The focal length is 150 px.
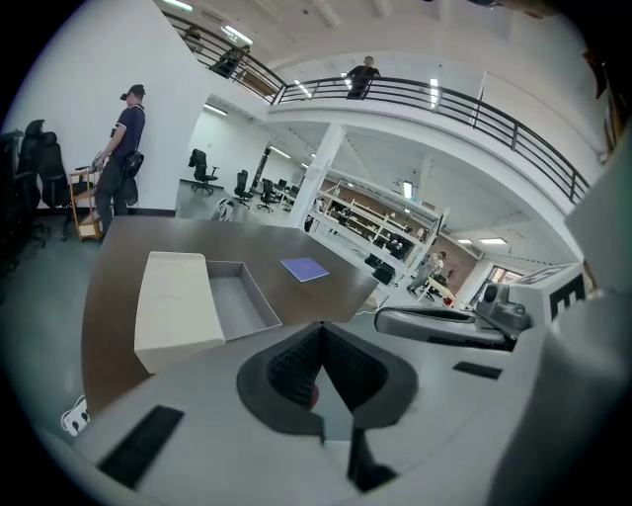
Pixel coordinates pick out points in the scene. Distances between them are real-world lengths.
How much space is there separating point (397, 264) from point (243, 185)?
5.065 metres

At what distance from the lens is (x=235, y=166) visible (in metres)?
4.542

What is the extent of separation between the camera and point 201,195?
339.1cm

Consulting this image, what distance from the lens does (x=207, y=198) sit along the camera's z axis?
3.419m

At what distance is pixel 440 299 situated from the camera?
531.7 centimetres

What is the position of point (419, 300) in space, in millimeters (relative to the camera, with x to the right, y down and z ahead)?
(3332, 1687, 4242)

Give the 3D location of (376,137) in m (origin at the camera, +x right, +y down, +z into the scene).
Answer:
(1.049, -2.014, 2.206)

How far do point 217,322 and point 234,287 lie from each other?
0.212m

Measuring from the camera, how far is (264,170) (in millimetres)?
5690

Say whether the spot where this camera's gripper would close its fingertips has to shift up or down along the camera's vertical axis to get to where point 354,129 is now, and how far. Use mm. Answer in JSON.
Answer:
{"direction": "up", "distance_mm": 2273}

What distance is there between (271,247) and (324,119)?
311.4 cm

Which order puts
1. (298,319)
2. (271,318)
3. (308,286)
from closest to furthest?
(271,318) → (298,319) → (308,286)

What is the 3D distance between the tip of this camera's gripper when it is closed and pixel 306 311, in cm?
37.4

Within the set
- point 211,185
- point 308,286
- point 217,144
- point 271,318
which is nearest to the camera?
point 271,318

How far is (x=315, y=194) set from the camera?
2757 millimetres

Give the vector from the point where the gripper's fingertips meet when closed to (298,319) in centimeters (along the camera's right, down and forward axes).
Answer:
(-6.5, 15.1, 30.1)

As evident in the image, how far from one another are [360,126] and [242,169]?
4.564 metres

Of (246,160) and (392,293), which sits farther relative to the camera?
(246,160)

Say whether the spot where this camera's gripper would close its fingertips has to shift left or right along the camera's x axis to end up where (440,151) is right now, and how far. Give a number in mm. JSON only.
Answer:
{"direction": "right", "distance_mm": 1743}

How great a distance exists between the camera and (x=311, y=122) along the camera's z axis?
102.62 inches

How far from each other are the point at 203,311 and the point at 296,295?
32.4 cm

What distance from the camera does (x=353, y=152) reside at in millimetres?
3817

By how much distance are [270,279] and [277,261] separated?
0.469 feet

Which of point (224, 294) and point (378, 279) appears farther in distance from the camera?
point (378, 279)

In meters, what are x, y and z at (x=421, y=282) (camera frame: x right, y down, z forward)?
(3.538, 1.110, 4.483)

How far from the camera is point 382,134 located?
79.16 inches

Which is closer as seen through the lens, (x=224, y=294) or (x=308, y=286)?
(x=224, y=294)
